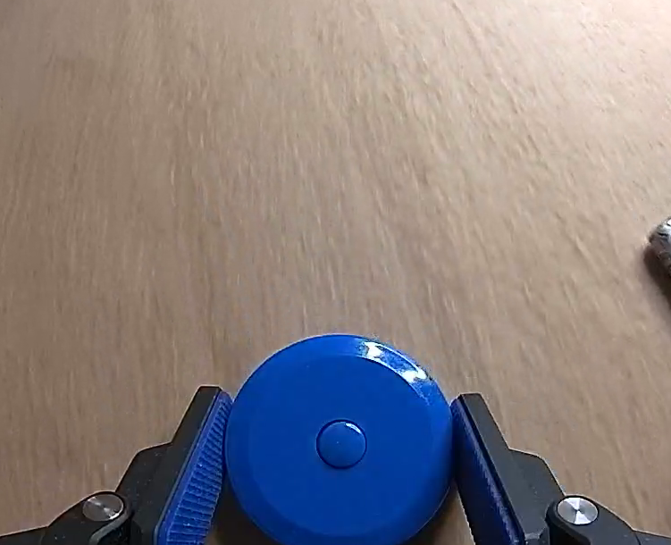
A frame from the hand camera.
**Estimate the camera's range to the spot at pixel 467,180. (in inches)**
6

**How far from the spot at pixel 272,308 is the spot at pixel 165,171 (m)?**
0.05

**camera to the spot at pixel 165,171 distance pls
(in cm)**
15

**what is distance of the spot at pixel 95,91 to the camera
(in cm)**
17

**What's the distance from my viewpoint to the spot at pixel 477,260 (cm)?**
15

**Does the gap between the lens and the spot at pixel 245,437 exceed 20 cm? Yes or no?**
No.

